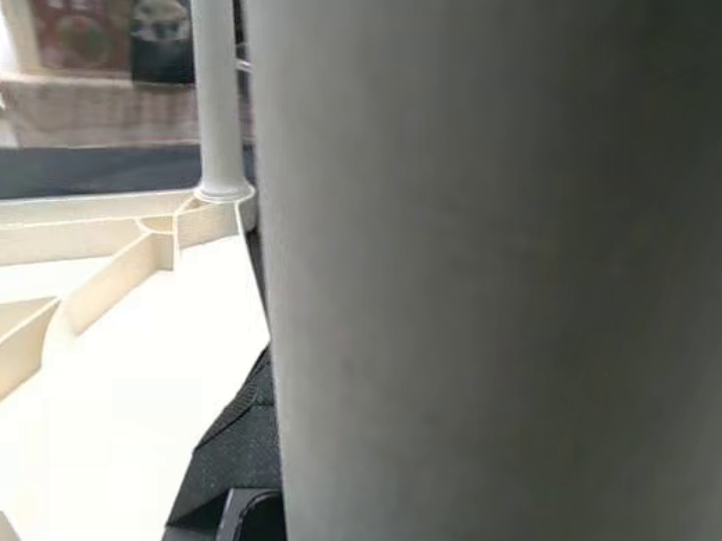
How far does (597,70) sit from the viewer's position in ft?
0.12

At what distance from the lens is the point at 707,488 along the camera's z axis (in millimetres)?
53

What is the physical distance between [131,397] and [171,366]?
0.098 ft

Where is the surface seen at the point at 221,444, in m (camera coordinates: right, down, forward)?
(-0.018, 0.022, 0.072)

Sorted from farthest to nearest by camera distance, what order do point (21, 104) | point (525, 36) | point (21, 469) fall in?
point (21, 104) → point (21, 469) → point (525, 36)

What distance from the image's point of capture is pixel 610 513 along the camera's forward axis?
52 mm

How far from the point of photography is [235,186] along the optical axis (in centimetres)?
49.1

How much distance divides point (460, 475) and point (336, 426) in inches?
0.49

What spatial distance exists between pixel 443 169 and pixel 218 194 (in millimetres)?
465

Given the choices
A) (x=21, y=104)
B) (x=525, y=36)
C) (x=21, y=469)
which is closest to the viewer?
(x=525, y=36)

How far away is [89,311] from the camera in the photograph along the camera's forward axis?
36.6 centimetres

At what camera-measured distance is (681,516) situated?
54 mm

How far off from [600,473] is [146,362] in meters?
0.33

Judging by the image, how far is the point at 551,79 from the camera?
36 millimetres

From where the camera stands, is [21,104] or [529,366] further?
[21,104]

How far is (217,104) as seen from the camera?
0.46 metres

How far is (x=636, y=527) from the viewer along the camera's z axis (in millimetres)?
53

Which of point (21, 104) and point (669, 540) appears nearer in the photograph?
point (669, 540)

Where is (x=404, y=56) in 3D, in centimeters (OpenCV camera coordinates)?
(0.3, -1.5, 3.8)

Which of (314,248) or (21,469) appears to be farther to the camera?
(21,469)

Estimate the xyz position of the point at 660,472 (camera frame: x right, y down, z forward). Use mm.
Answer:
(27, 18, 50)

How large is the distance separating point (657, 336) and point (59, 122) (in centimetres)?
127.5

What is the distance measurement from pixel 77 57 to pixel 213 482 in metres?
1.26
